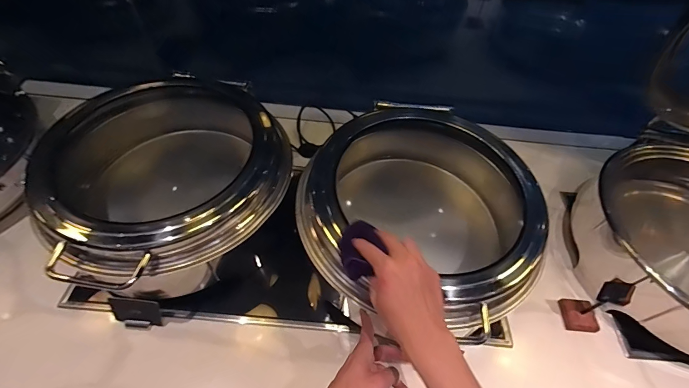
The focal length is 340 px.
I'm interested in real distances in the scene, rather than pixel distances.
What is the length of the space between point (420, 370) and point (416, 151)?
466mm

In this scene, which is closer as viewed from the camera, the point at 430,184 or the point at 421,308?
the point at 421,308

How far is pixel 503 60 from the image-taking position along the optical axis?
138.9 centimetres

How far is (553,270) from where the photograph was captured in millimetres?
706

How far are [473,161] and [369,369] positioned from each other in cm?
45.1

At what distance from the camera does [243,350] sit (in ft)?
1.913

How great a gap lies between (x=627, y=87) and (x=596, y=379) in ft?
3.477

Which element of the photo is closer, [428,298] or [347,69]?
[428,298]

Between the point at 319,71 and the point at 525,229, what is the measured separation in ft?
3.425

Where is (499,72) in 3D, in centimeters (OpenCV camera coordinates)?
(64.7, -50.9, 142.3)

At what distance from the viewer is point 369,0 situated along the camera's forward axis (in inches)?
50.10

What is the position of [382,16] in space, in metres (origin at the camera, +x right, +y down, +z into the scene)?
(0.149, -0.688, 1.318)

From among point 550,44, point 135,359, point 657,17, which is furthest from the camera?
point 550,44

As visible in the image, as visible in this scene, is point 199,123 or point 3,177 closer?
point 3,177

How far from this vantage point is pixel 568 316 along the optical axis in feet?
2.092

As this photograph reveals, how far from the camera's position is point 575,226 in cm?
73.2

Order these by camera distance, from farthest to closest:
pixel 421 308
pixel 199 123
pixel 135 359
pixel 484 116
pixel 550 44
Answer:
pixel 484 116
pixel 550 44
pixel 199 123
pixel 135 359
pixel 421 308

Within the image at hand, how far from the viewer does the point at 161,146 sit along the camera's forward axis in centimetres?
71.1

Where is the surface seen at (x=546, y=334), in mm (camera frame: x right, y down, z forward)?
(379, 262, 637)

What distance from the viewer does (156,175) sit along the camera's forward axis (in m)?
0.686

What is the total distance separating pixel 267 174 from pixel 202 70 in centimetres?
68.1

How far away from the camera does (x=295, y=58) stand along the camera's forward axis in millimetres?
1274

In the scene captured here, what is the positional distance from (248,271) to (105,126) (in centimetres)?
39.5
